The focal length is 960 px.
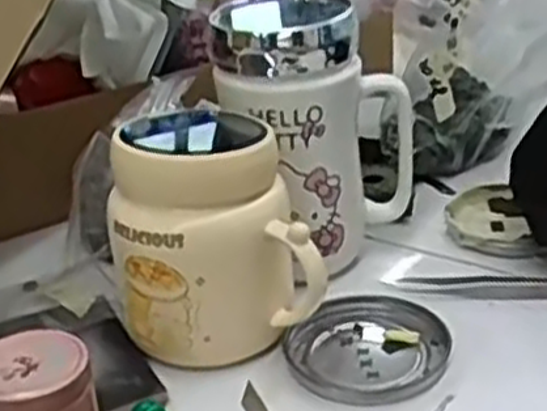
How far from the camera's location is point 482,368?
0.44 meters

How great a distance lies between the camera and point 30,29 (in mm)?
482

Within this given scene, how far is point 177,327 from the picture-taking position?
17.50 inches

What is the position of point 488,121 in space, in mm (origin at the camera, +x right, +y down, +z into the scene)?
(140, -55, 623)

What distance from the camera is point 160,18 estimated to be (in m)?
0.61

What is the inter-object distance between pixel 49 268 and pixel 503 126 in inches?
11.64

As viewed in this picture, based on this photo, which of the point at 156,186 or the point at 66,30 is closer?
the point at 156,186

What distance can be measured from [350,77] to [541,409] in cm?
18.8

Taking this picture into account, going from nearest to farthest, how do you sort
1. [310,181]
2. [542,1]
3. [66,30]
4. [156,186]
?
[156,186], [310,181], [66,30], [542,1]

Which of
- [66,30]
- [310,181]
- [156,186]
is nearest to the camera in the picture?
[156,186]

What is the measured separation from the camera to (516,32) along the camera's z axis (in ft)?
2.40

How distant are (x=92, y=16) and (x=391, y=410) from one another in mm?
304

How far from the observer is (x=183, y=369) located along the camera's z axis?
458 millimetres

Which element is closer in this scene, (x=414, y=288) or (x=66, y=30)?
(x=414, y=288)

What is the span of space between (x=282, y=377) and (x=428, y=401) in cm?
6.9

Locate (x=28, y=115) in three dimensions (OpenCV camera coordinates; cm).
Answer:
(-14.7, -5.3, 58.5)

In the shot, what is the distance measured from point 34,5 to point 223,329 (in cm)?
18.8

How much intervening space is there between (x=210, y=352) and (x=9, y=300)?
5.60 inches

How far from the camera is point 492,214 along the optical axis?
590 millimetres

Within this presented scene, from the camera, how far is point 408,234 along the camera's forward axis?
57.0 cm

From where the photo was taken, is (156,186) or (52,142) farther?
(52,142)

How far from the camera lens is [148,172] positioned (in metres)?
0.43

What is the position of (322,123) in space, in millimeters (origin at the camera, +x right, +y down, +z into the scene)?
(25, -41, 481)
